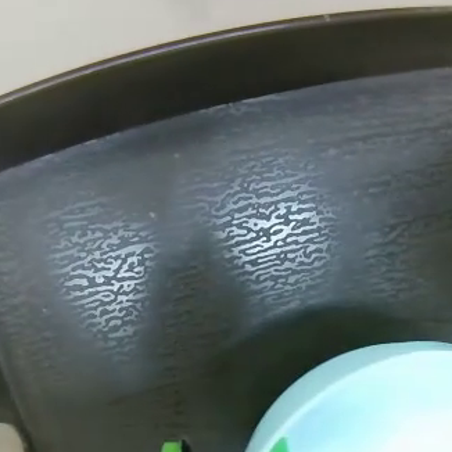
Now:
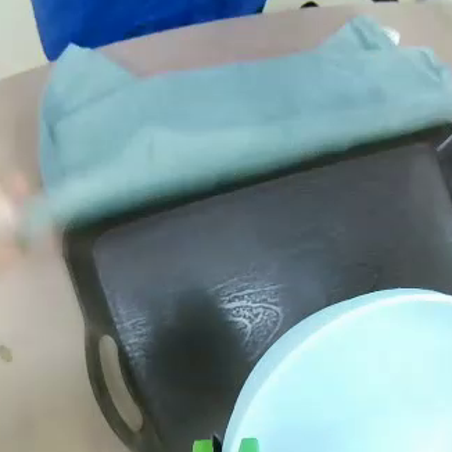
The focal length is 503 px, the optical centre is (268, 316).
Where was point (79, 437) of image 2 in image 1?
out of view
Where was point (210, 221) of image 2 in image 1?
[244, 158]
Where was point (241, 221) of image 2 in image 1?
[321, 164]
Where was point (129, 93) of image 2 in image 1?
out of view
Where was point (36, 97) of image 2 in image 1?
out of view
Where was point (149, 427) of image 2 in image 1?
out of view
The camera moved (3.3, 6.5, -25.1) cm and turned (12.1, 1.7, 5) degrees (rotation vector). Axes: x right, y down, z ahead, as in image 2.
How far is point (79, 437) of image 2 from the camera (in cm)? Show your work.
Same point in image 1: out of view, so can't triangulate
Depth by eye ≈ 40.8 cm
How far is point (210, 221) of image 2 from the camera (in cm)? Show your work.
Same point in image 1: (244, 158)
Lens distortion: too large to triangulate
Depth by eye ≈ 42.6 cm
